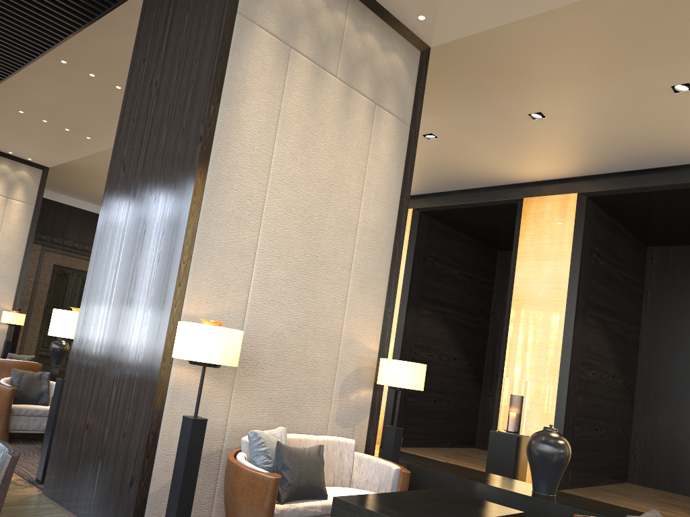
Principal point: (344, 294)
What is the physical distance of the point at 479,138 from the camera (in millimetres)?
7748

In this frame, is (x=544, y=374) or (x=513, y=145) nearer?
(x=513, y=145)

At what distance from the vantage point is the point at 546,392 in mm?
8341

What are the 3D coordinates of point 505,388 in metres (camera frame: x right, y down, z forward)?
(2.20, 1.30, 8.19)

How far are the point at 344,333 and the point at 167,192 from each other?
1.73 m

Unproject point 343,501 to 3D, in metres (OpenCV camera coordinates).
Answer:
(-0.01, 1.07, 3.09)

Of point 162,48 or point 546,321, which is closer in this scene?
point 162,48

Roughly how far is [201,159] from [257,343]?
1.27 metres

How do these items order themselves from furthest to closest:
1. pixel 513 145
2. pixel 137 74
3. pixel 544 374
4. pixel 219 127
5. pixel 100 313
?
pixel 544 374 > pixel 513 145 > pixel 137 74 > pixel 100 313 > pixel 219 127

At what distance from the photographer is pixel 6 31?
5839 millimetres

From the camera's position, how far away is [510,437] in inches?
313

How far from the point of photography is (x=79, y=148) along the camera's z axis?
32.9 ft

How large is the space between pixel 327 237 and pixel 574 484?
6.04m

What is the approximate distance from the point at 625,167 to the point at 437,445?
19.3 feet

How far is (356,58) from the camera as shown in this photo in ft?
15.6

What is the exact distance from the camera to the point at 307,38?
4.36m

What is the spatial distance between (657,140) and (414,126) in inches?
140

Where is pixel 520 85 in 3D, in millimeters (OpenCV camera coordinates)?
(1844, -2194, 6267)

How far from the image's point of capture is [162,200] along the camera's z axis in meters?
3.90

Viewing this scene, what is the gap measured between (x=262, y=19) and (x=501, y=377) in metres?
6.41

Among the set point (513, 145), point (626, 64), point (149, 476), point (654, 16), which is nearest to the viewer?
point (149, 476)

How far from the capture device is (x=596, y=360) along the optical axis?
897cm

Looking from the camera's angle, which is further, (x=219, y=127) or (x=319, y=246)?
(x=319, y=246)
